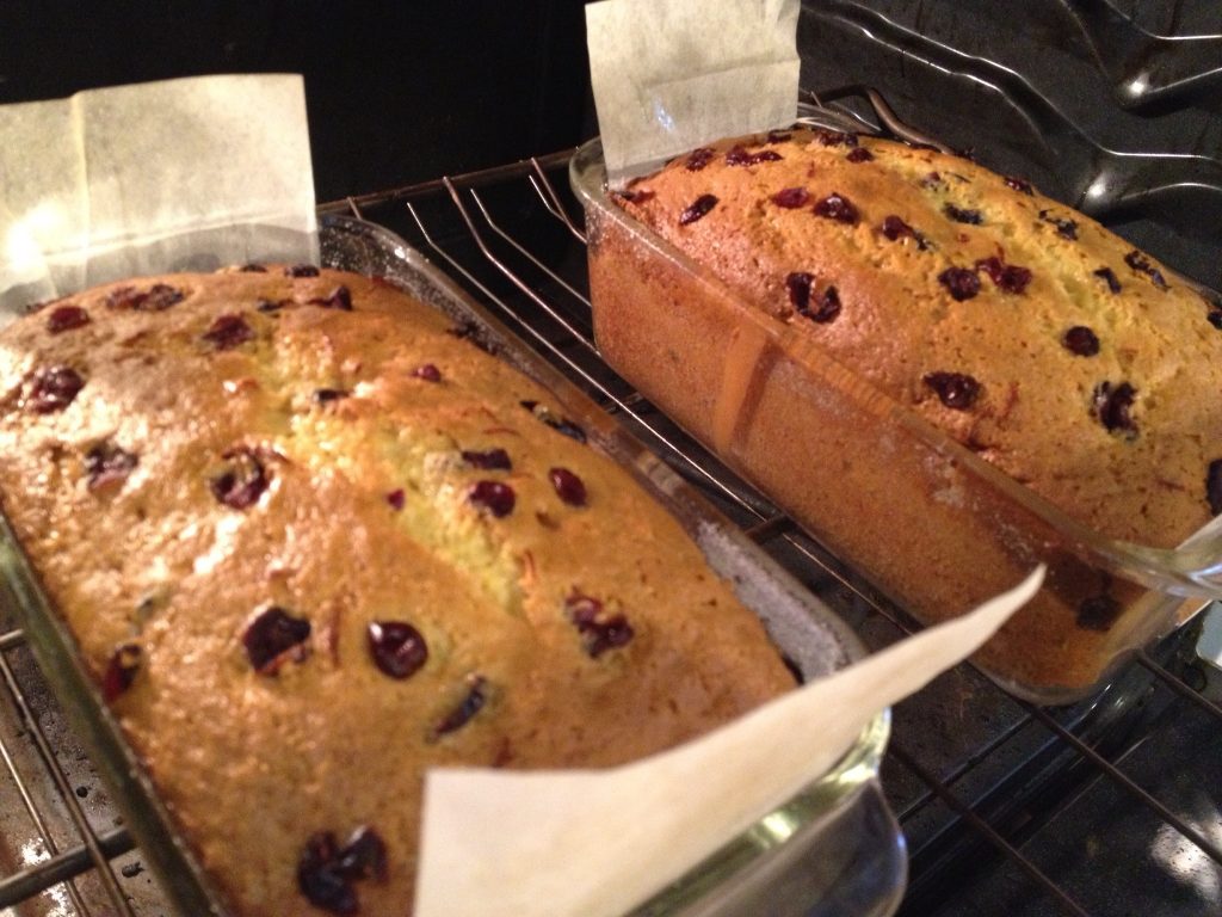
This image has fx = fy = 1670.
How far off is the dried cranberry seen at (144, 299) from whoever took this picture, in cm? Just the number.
39.0

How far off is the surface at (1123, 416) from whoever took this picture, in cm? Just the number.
40.4

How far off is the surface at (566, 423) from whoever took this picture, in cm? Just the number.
38.4

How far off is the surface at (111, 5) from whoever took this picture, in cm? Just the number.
44.9

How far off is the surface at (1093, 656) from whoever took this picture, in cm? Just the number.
39.0

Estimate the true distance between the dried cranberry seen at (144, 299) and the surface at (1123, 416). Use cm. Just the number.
23.5

